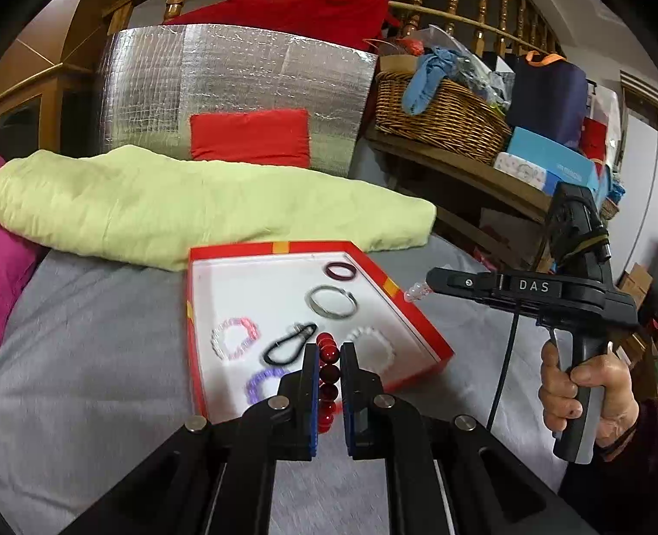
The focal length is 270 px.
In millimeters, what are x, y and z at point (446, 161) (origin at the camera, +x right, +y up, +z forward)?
(333, 304, 657)

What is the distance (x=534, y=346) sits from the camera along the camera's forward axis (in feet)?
1.166

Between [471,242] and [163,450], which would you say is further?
[471,242]

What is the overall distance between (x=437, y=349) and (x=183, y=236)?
1.183 feet

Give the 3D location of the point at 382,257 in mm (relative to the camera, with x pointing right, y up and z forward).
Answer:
(103, 20, 506)

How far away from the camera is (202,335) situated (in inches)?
9.91

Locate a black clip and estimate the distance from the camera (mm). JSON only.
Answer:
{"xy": [289, 342], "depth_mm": 272}

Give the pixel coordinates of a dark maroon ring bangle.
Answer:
(340,271)

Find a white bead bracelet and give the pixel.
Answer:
(375, 344)

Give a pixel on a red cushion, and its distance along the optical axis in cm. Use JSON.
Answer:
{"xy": [250, 135], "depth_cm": 75.4}

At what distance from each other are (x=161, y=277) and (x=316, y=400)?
0.331 metres

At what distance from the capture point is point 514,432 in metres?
0.205

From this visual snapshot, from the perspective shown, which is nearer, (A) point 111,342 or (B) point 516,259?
(A) point 111,342

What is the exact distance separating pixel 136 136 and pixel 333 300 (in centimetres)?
87.1

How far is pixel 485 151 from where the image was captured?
2.181ft

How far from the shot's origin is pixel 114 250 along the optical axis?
0.268 meters

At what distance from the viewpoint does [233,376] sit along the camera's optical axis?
0.727ft

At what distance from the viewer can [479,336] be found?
13.88 inches

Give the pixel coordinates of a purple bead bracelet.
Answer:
[258,379]

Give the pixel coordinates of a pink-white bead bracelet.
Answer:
(235, 336)

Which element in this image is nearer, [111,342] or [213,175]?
[111,342]

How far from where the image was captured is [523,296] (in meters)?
0.133

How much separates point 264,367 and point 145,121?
2.936 feet
